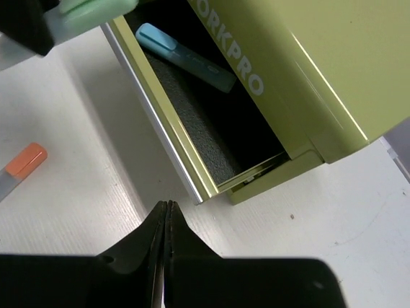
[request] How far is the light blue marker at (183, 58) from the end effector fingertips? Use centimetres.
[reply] ~20.6 centimetres
